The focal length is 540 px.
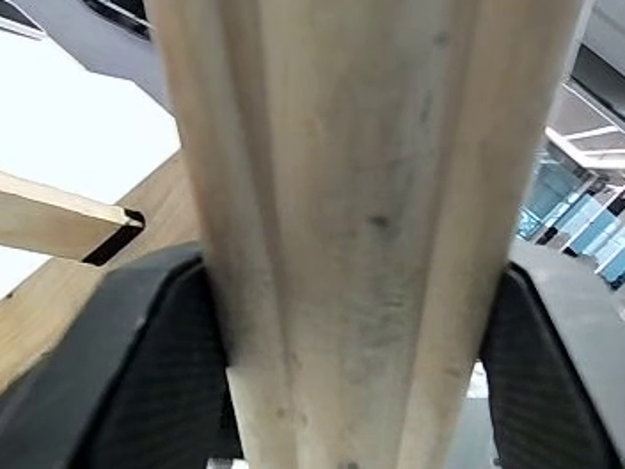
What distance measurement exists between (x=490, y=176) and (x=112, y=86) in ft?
2.679

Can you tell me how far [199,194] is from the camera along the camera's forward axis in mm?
76

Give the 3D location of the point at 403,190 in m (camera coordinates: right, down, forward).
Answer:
(0.011, -0.005, 0.065)

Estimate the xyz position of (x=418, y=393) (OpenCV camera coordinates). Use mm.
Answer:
(17, 25, 86)

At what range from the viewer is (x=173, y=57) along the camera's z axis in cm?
6.6

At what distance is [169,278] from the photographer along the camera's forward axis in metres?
0.077

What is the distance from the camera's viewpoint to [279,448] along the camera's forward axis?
0.098 meters

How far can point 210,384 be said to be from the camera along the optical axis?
3.39 inches

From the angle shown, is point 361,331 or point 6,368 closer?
point 361,331

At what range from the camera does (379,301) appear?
7.4 cm

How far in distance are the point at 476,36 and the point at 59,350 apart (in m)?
0.059

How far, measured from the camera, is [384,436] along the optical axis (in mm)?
90

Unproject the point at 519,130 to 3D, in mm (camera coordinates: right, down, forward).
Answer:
(25, -12, 63)

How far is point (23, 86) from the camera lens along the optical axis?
24.05 inches

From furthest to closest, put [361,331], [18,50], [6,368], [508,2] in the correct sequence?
[18,50], [6,368], [361,331], [508,2]

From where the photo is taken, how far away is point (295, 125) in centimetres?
6.2

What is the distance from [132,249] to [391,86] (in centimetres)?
17.4

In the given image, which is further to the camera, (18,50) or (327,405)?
(18,50)

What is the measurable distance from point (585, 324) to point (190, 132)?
5.5 centimetres

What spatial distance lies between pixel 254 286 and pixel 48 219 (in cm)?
14.0

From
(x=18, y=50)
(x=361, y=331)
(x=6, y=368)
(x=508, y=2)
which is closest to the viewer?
(x=508, y=2)

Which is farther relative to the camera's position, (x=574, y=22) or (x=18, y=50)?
(x=18, y=50)

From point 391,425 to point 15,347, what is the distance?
0.672 ft
